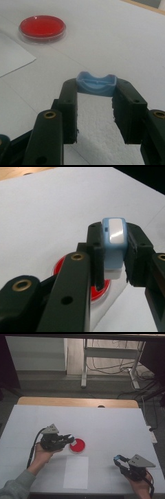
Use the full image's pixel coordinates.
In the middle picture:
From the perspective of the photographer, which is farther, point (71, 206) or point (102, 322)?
point (71, 206)

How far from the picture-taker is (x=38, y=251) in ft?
0.763

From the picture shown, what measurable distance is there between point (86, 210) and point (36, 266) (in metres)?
0.164

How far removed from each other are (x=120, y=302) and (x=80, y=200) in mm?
236

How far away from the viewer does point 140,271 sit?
8.4 centimetres

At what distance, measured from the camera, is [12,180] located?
0.340 meters

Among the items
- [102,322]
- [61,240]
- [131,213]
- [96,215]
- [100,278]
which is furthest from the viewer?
[131,213]

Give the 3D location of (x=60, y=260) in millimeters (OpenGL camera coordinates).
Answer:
(-29, -14, -209)

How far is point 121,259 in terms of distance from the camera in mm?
101

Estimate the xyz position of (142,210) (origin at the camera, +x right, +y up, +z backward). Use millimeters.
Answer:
(148, 98, -354)

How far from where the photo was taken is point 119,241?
0.308ft

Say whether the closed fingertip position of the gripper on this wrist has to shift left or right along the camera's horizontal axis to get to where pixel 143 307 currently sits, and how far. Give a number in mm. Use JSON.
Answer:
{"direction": "right", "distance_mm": 64}

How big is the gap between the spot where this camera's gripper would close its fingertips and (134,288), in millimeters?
136

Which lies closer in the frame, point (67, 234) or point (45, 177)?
point (67, 234)

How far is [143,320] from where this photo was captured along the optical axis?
0.604 feet

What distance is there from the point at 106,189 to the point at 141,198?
10.0 centimetres

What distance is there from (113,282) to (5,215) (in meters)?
0.212

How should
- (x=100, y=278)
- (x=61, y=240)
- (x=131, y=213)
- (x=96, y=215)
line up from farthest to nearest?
(x=131, y=213) → (x=96, y=215) → (x=61, y=240) → (x=100, y=278)

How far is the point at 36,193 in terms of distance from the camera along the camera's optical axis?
12.84 inches

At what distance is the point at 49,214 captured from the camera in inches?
11.41

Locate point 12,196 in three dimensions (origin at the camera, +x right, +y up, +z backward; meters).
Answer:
(-0.133, 0.101, -0.305)

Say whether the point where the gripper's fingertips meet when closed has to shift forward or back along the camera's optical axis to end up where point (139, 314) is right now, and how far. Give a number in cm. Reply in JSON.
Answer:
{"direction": "forward", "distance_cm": 8.3}

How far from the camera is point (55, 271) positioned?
0.197 meters

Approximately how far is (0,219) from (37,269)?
116mm

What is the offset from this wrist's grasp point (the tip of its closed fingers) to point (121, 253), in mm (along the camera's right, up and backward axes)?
(7, -8, 9)

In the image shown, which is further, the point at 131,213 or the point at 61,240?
the point at 131,213

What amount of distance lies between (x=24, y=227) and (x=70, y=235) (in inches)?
2.98
